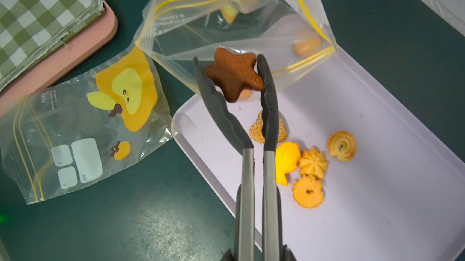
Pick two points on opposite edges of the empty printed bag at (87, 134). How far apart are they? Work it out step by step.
Physical size ~ 17.3 cm
Edges: (61, 83), (109, 176)
Size in pixels = sqrt((109 - 61)**2 + (176 - 83)**2) = 105 px
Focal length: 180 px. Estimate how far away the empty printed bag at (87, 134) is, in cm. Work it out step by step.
Distance = focal length * physical size / size in pixels = 180 * 17.3 / 105 = 29.7 cm
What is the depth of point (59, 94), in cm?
29.7
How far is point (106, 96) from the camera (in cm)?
29.4
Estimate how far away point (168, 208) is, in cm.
26.4
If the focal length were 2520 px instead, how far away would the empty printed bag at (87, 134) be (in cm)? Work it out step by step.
Distance = focal length * physical size / size in pixels = 2520 * 17.3 / 105 = 415.2 cm
